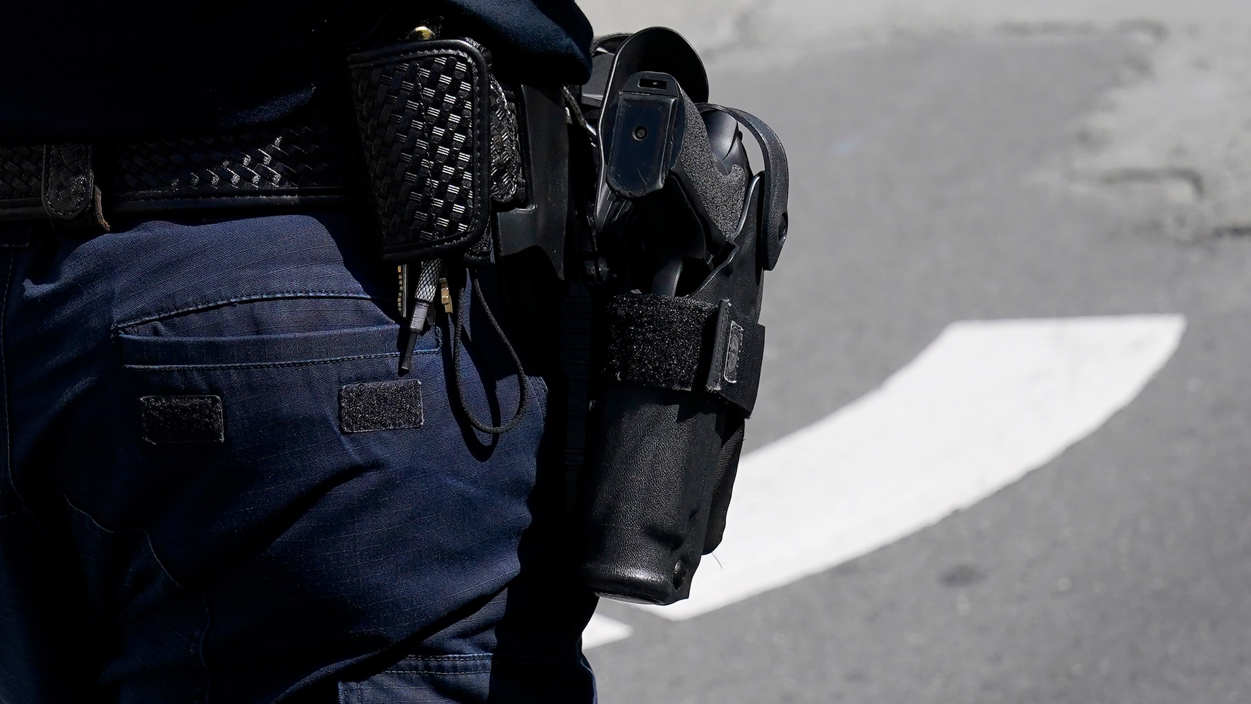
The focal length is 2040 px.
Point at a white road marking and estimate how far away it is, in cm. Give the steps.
Pixel: (926, 446)
Endpoints: (586, 642), (1176, 316)
Size in pixels = √((1176 - 586)² + (642 - 316)²) = 674 px
Physical size ≈ 93.7 cm
Distance from the camera = focal length × physical size / size in pixels = 2040 × 93.7 / 674 = 283.6 cm
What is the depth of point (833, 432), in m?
2.91
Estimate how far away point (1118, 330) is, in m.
3.05
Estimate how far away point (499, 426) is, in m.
1.32
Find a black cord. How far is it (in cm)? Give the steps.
Pixel: (510, 352)
Endpoints: (468, 275), (504, 432)
Size in pixels = √((504 - 468)² + (432 - 275)²) = 161 px
Physical size ≈ 10.6 cm
Distance from the camera = focal length × physical size / size in pixels = 2040 × 10.6 / 161 = 134.3 cm
